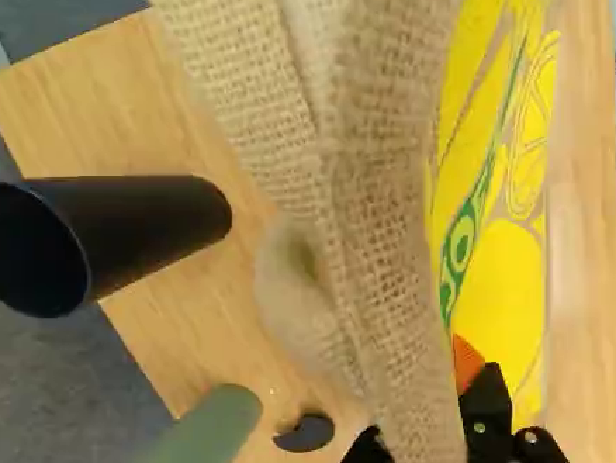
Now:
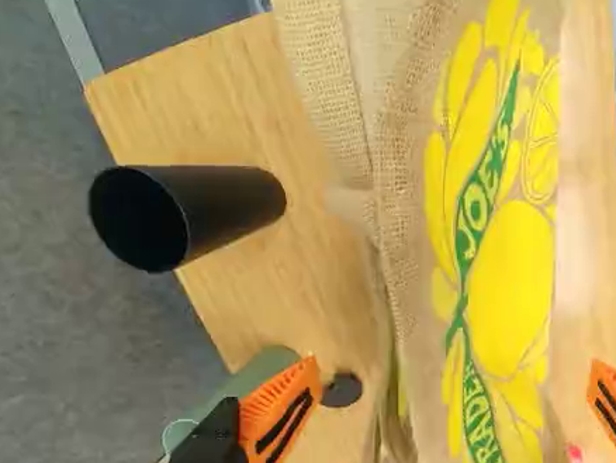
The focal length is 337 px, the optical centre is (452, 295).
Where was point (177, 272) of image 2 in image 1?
[101, 303]
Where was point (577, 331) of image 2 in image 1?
[573, 354]
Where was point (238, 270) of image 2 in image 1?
[176, 299]
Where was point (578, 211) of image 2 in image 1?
[574, 223]
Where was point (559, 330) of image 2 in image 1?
[554, 354]
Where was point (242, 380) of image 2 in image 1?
[182, 434]
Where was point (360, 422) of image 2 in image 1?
out of view
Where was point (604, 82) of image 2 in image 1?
[601, 77]
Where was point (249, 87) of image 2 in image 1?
[180, 80]
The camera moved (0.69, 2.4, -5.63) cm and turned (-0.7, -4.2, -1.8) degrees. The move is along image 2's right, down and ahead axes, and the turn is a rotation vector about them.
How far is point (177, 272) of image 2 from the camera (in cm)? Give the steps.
Same point in image 1: (101, 303)
Lens distortion: too large to triangulate
Depth by eye ≈ 47.2 cm
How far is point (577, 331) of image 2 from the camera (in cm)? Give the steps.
Same point in image 1: (573, 354)
Lens distortion: small
With the camera's turn undone = (573, 354) rotated by (0.7, 4.2, 1.8) degrees = (599, 356)
Shift in y = 356 − 331 = 25 px
Pixels from centre = 356 − 295 = 61 px
Depth = (focal length × move down − pixels from centre × move ahead) / shift = (337 × 2.4 − 61 × (-5.63)) / 25 = (808.8 − (-343.43)) / 25 = 1152.23 / 25 = 46.1 cm
